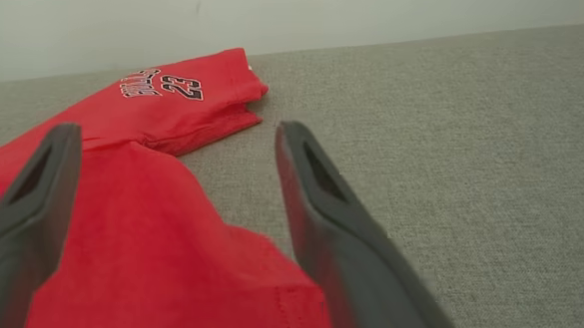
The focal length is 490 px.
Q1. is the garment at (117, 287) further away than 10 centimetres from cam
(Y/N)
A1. Y

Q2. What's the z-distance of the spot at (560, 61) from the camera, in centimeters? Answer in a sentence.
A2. The camera is separated from the spot at (560, 61) by 38.1 centimetres.

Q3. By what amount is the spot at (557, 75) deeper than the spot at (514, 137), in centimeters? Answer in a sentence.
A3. The depth gap between the spot at (514, 137) and the farther spot at (557, 75) is 5.8 centimetres.

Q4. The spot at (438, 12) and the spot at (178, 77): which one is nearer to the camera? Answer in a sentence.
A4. Of the spot at (438, 12) and the spot at (178, 77), the one in front from the camera's view is the spot at (178, 77).

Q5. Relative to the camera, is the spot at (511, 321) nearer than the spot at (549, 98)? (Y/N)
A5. Y

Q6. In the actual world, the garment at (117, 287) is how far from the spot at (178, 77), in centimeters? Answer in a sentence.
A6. The garment at (117, 287) and the spot at (178, 77) sit about 17.9 centimetres from each other.

